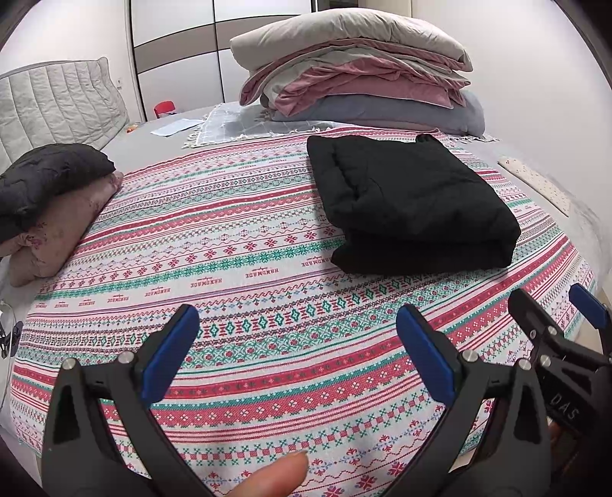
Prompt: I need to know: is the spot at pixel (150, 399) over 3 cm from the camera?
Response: Yes.

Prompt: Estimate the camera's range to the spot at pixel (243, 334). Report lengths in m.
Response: It's roughly 0.212 m from the lens.

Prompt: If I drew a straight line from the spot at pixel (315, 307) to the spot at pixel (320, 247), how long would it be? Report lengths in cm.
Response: Looks like 9.0 cm.

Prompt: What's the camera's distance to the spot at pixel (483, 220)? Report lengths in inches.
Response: That's 8.4 in.

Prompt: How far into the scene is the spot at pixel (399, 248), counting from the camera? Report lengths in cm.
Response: Somewhere near 24.4 cm.

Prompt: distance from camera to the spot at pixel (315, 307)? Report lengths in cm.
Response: I'd say 23.4 cm.

